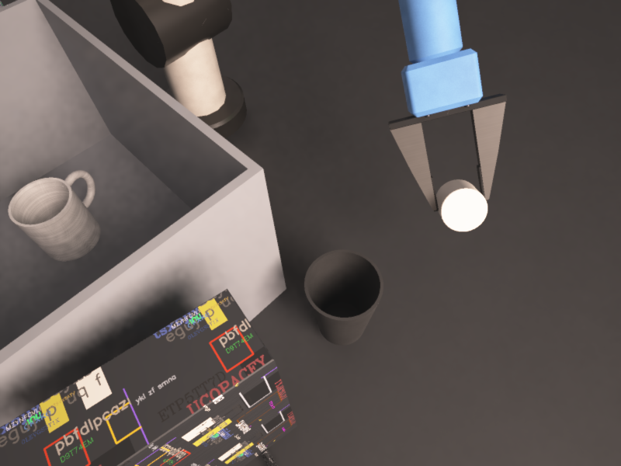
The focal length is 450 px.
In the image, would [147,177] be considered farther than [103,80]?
Yes

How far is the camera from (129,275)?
31.9 cm

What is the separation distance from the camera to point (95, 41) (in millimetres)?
465

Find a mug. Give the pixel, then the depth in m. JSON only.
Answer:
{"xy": [64, 227], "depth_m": 0.531}

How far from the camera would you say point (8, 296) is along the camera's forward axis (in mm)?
551

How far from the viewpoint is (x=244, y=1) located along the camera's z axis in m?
0.90

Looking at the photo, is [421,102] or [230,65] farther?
[230,65]

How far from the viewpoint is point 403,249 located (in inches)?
22.38

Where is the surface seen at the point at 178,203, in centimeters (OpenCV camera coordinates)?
(-18.3, -4.1, 62.0)

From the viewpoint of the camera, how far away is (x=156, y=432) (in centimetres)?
25.3

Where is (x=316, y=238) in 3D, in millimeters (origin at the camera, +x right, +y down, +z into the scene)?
(8, 7, 583)

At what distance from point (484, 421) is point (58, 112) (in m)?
0.66

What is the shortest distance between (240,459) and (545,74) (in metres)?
0.73

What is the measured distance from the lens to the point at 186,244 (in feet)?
1.14

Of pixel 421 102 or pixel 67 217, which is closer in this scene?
pixel 421 102

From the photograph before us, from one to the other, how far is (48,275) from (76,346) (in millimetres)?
292

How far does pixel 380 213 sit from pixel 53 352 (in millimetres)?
412

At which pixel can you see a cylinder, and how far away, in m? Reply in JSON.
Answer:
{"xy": [461, 205], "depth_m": 0.414}

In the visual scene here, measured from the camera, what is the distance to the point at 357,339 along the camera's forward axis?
506mm
